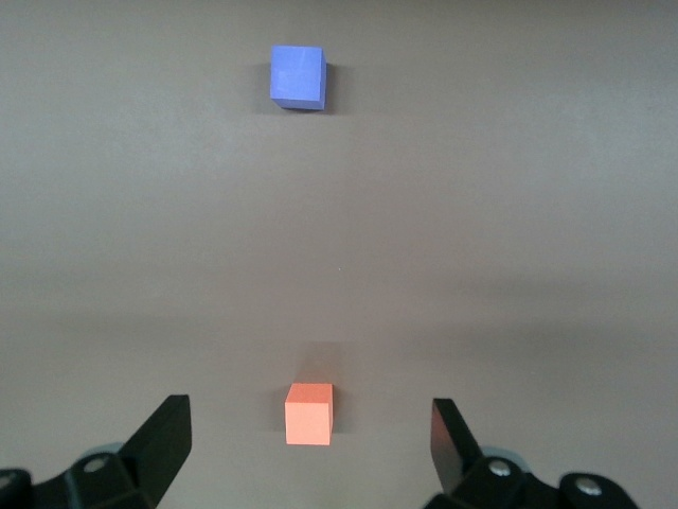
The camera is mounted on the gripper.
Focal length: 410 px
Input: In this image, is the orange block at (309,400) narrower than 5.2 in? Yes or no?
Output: yes
